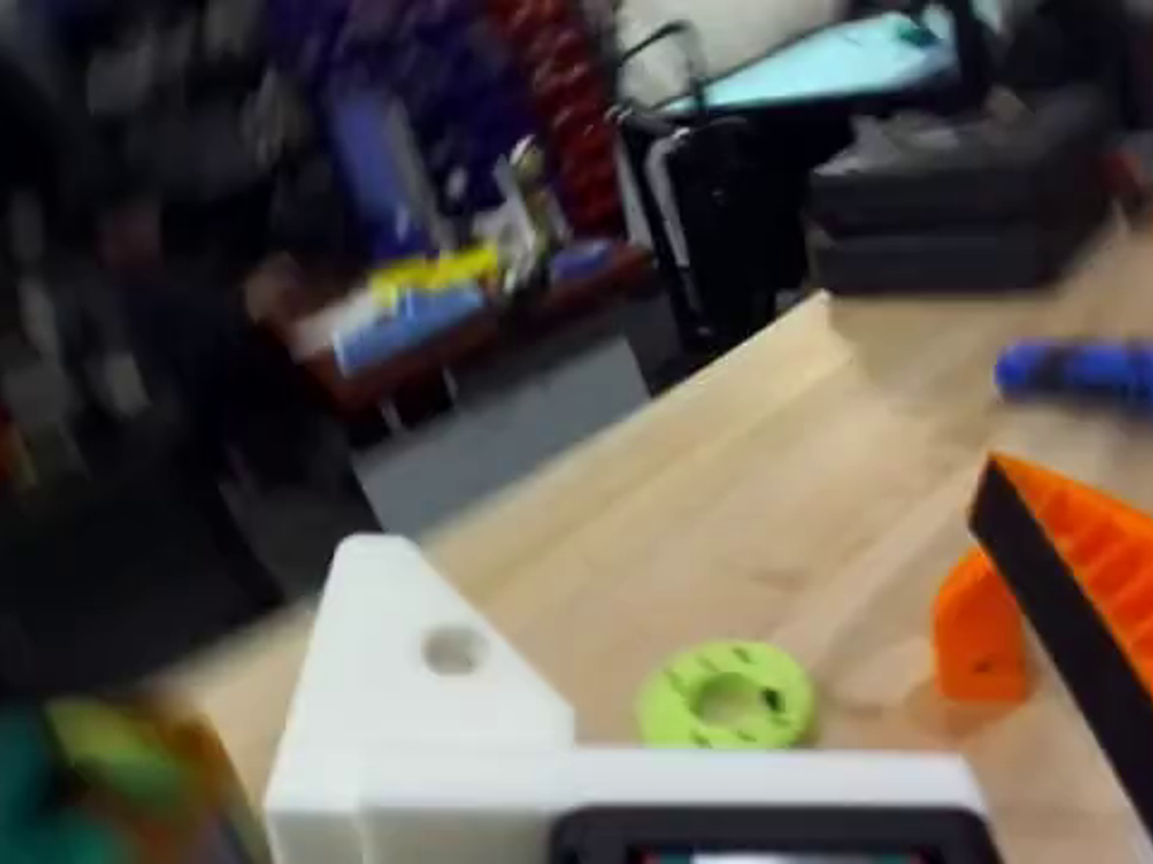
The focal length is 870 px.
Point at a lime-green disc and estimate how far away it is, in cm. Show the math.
Pixel: (726, 699)
Edge pixels: (642, 694), (813, 694)
Apparent span = 813 - 642 = 171 px
True span ≈ 8.9 cm
Depth = focal length · true span / apparent span = 870 · 8.9 / 171 = 45.3 cm
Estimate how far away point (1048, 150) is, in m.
0.727
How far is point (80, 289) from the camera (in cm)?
238.1
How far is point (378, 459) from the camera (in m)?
1.676
